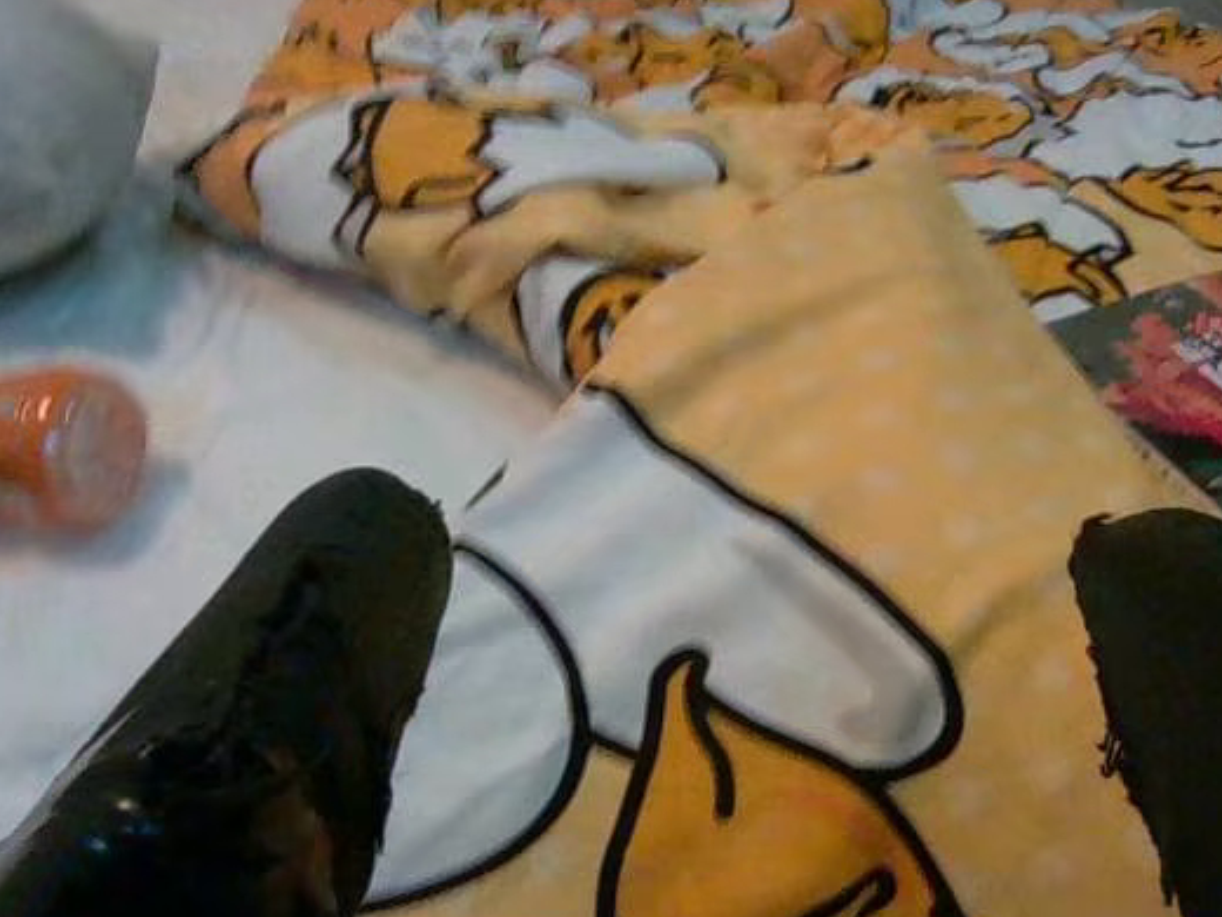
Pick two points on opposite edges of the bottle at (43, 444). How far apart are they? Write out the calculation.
Real size: about 5.2 cm
Endpoints: (43, 370), (43, 525)
Size in the image = 525 - 370 = 155 px
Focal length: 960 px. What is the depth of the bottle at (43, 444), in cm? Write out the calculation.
Depth = focal length * real size / size in the image = 960 * 5.2 / 155 = 32.2 cm
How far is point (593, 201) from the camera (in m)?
0.403
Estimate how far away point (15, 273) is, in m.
0.464
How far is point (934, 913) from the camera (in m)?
0.270
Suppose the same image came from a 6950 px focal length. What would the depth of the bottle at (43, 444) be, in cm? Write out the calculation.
Depth = focal length * real size / size in the image = 6950 * 5.2 / 155 = 233.2 cm
